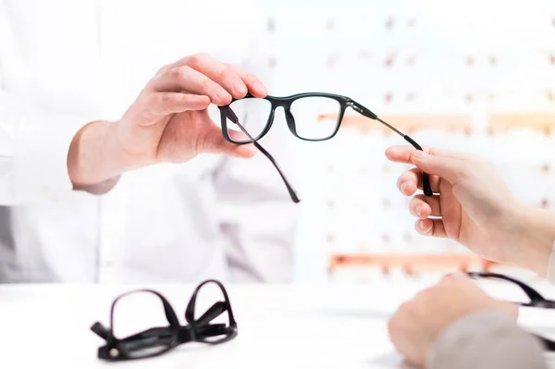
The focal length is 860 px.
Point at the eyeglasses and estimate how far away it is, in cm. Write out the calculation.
Pixel: (304, 126)
Opposite edges: (219, 109), (421, 148)
Span in the image = √((421 - 219)² + (148 - 109)²) = 206 px
Actual span ≈ 22.5 cm
Depth = focal length × actual span / span in the image = 860 × 22.5 / 206 = 93.9 cm
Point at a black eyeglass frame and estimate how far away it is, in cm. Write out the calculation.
Pixel: (292, 126)
Opposite edges: (220, 115), (420, 146)
Span in the image = √((420 - 220)² + (146 - 115)²) = 202 px
Actual span ≈ 19.3 cm
Depth = focal length × actual span / span in the image = 860 × 19.3 / 202 = 82.2 cm
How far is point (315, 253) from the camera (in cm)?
115.3
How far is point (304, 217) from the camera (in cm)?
114.7
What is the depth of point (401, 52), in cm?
111.0
